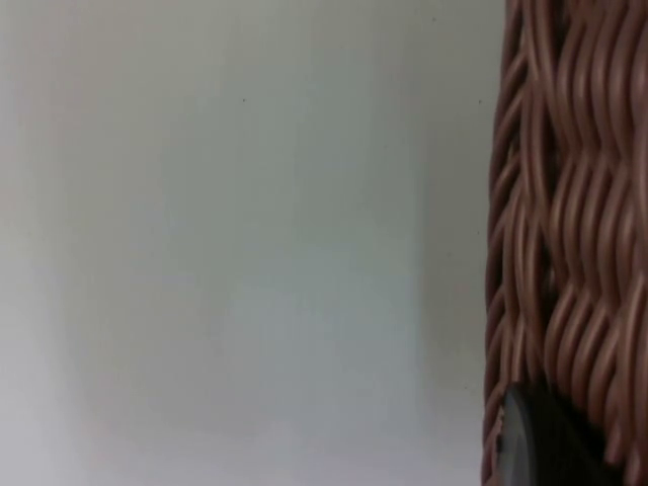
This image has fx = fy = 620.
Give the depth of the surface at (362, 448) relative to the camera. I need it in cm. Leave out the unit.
28
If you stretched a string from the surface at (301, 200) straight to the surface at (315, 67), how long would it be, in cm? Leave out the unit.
5
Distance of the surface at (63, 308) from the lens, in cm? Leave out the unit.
22
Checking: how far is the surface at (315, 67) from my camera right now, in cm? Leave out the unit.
24
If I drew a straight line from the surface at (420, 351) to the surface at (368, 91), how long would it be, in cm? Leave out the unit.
12
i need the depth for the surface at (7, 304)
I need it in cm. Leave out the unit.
21
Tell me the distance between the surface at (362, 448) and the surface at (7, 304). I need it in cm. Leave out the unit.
16
